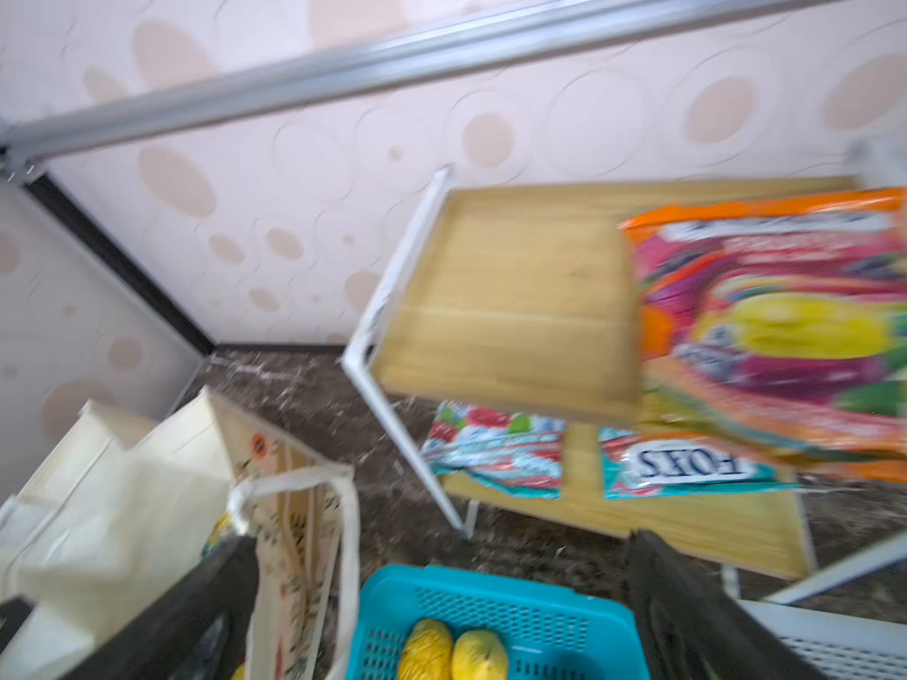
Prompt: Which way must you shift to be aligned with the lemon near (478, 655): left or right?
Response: Right.

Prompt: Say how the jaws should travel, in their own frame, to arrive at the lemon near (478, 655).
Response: Right: 3.7 centimetres, down: 33.1 centimetres, forward: 13.4 centimetres.

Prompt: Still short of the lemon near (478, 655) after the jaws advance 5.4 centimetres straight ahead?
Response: Yep.

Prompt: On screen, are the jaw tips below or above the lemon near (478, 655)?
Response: Above.

